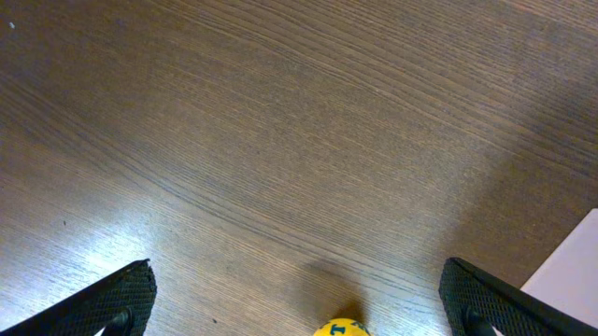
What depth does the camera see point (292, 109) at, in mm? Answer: 274 millimeters
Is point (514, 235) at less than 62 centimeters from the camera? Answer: Yes
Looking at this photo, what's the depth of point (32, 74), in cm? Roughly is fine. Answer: 30 centimeters
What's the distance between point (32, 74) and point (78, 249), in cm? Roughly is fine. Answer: 19 centimeters
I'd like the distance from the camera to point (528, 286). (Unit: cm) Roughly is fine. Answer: 27 centimeters
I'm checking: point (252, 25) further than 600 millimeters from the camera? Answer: No
